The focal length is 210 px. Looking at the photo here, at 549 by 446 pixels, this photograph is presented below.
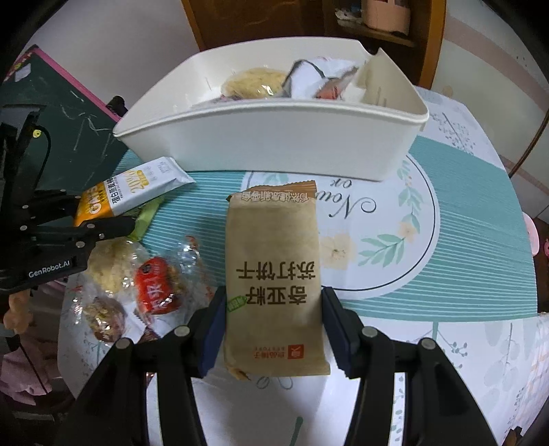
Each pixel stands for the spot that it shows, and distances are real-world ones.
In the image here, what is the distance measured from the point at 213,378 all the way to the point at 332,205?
18.0cm

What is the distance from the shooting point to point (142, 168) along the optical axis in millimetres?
161

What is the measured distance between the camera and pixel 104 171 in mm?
447

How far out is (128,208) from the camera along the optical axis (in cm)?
14.3

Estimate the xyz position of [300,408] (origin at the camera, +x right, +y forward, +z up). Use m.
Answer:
(0.019, 0.116, -0.128)

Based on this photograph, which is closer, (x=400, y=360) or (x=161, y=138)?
(x=400, y=360)

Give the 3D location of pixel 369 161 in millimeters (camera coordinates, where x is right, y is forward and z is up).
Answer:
(82, 161, 65)

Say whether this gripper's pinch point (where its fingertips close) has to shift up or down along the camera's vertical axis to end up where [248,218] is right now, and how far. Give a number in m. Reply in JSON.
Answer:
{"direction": "up", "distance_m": 0.047}

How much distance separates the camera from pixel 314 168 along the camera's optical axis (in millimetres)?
189

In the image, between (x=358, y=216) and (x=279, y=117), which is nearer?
(x=279, y=117)

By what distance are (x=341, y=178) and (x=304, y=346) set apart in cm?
15.6

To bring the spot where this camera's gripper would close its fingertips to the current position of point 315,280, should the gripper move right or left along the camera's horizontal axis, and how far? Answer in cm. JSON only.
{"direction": "right", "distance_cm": 2.1}

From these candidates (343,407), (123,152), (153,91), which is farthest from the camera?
(123,152)

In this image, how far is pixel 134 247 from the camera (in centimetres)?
17.6

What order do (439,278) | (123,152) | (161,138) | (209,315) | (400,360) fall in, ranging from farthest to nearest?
(123,152) → (161,138) → (439,278) → (209,315) → (400,360)

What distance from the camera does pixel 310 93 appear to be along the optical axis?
14.8cm

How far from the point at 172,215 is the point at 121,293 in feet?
0.32

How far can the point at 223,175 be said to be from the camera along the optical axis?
21.7cm

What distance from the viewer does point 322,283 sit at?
15.6cm

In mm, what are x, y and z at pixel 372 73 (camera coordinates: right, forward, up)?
(150, 226, 251)

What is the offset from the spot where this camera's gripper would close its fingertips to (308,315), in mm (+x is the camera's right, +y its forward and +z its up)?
(17, -21, -7)

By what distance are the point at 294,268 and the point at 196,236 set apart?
0.11m

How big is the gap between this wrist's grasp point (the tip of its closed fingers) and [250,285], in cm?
2.4

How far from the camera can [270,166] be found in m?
0.20

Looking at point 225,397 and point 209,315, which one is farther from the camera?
point 225,397

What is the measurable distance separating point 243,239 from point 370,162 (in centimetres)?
12.7

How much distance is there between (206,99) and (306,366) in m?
0.41
